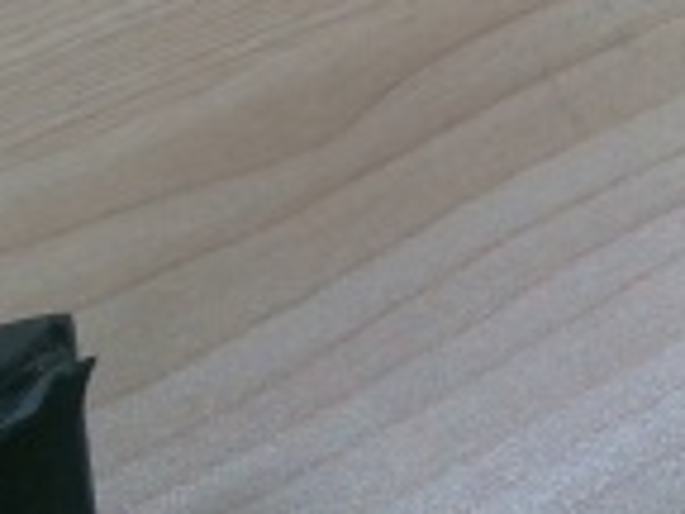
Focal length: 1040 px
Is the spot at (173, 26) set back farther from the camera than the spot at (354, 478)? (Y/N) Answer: Y.
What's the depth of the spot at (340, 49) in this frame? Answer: Roughly 5.9 inches.
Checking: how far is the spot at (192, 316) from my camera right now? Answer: Roughly 5.3 inches.
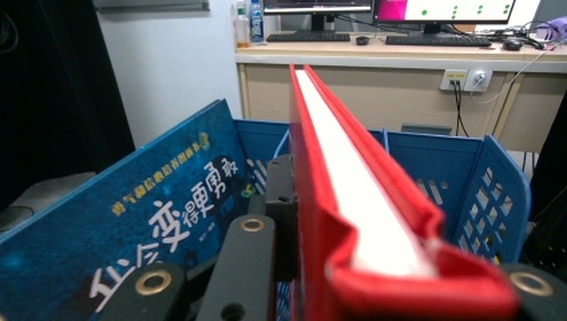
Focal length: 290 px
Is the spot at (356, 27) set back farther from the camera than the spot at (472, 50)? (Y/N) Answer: Y.
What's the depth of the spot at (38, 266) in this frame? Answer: Roughly 5.4 inches.
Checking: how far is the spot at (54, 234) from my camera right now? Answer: Roughly 5.7 inches.
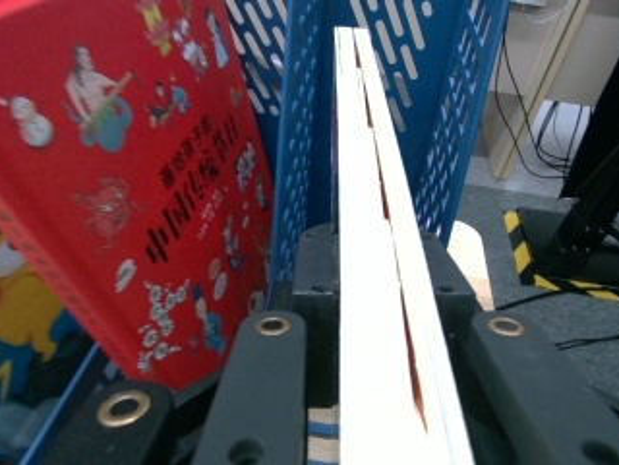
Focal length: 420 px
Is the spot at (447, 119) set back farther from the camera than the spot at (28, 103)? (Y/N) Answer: Y.
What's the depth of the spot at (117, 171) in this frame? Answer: Roughly 5.9 inches.
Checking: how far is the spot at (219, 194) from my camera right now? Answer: Roughly 9.0 inches.
